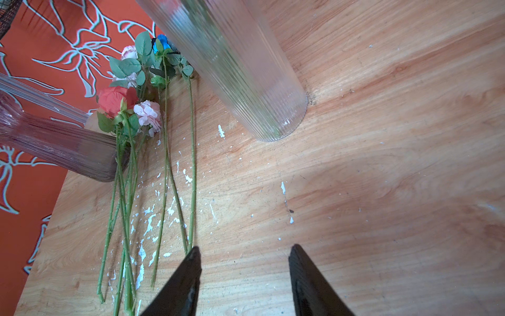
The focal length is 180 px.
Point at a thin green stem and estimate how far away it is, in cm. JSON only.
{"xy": [192, 107], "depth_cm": 35.3}
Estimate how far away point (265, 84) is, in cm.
16.8
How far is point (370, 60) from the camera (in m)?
0.198
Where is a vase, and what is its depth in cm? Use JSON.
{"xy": [220, 32], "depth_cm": 13.2}
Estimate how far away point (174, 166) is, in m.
0.323
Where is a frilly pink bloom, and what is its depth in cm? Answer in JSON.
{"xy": [146, 110], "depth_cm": 36.7}
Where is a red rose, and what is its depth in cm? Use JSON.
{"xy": [111, 95], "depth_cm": 35.4}
